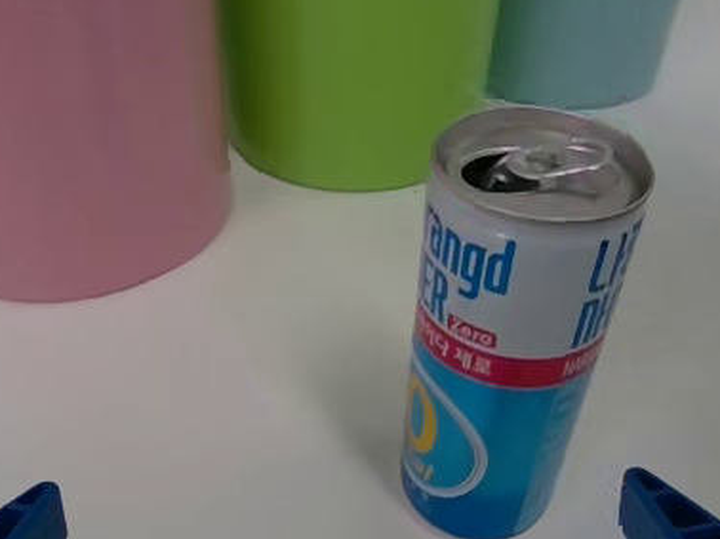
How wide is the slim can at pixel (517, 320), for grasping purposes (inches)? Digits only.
2.0
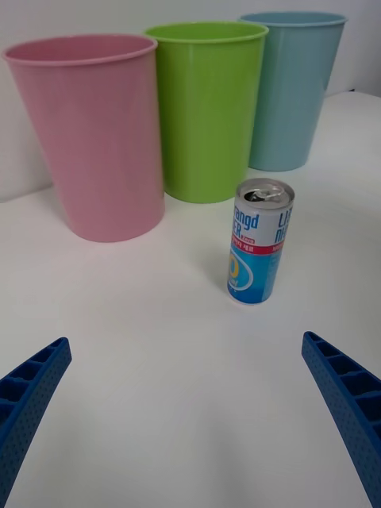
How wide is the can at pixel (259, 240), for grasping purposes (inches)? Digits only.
2.0
